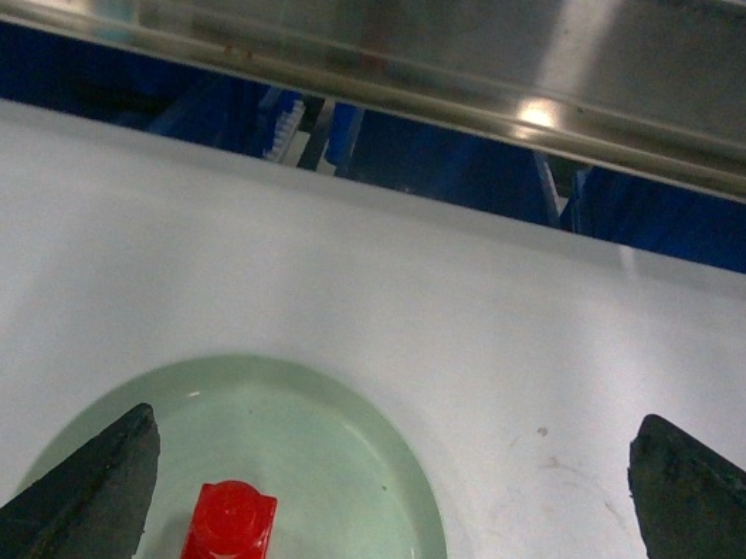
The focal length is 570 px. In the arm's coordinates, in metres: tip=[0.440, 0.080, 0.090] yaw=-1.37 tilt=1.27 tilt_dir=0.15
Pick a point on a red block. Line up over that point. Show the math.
Red block: pixel (224, 551)
Going straight down, the gripper lands: below the picture
Offset right in the picture ≈ -0.032 m
Offset up in the picture ≈ 0.019 m
Picture right, in the arm's axes = (cos(yaw), sin(yaw)) = (cos(-1.37), sin(-1.37)) = (0.199, -0.980)
Picture up, in the arm's axes = (-sin(yaw), cos(yaw)) = (0.980, 0.199)
Move = offset right × picture right + offset up × picture up = -0.032 × (0.199, -0.980) + 0.019 × (0.980, 0.199) = (0.012, 0.035) m
Target = tip + move = (0.440, 0.080) + (0.012, 0.035) = (0.452, 0.115) m
Length of the move = √(0.012² + 0.035²) = 0.037 m
Lined up already (within 0.02 m)? 0.037 ≥ 0.02, so no
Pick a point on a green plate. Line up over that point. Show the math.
Green plate: pixel (356, 555)
Going straight down, the gripper lands: below the picture
Offset right in the picture ≈ 0.023 m
Offset up in the picture ≈ 0.035 m
Picture right, in the arm's axes = (cos(yaw), sin(yaw)) = (cos(-1.37), sin(-1.37)) = (0.199, -0.980)
Picture up, in the arm's axes = (-sin(yaw), cos(yaw)) = (0.980, 0.199)
Move = offset right × picture right + offset up × picture up = 0.023 × (0.199, -0.980) + 0.035 × (0.980, 0.199) = (0.039, -0.016) m
Target = tip + move = (0.440, 0.080) + (0.039, -0.016) = (0.479, 0.064) m
Length of the move = √(0.039² + (-0.016)²) = 0.042 m
Lined up already (within 0.02 m)? 0.042 ≥ 0.02, so no
